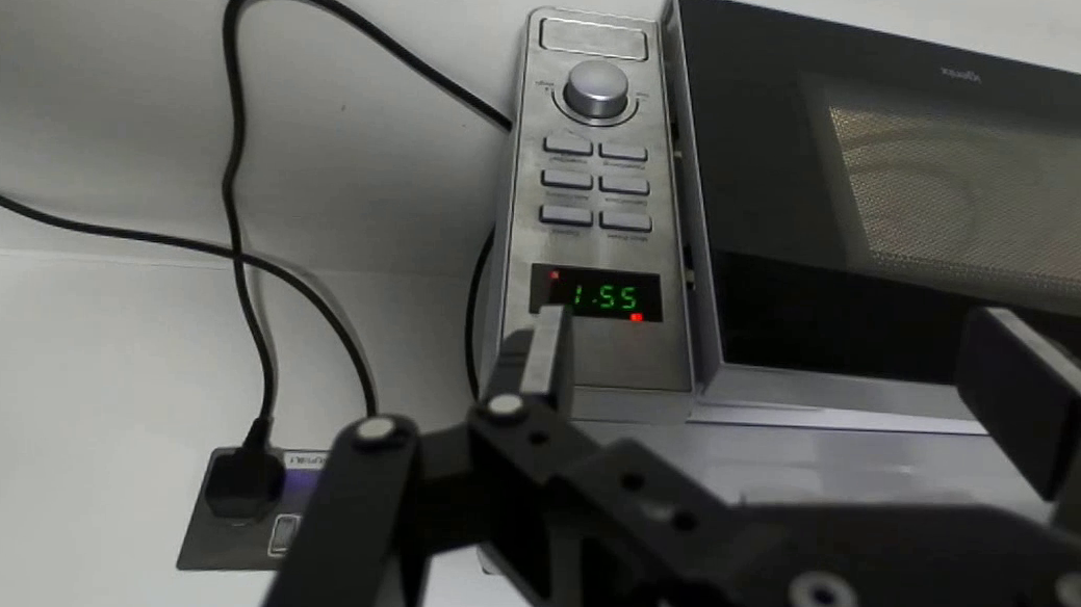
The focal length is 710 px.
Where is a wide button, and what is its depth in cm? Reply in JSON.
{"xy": [566, 216], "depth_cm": 31.5}
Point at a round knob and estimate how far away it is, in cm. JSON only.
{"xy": [598, 83], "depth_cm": 35.7}
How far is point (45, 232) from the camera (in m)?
0.567
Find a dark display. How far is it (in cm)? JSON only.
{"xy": [608, 294], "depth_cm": 29.6}
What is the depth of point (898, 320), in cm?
29.5
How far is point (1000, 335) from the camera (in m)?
0.146
